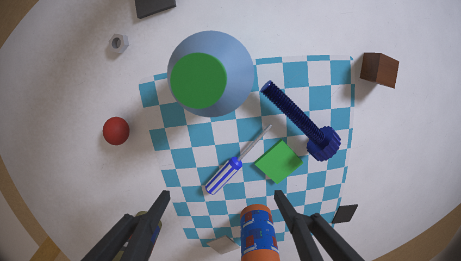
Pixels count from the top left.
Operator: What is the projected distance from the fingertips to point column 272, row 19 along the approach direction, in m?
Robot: ~0.078 m
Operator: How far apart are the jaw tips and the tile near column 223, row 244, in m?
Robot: ~0.257 m
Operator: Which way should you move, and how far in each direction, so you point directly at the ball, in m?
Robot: left: 0.148 m / up: 0.048 m
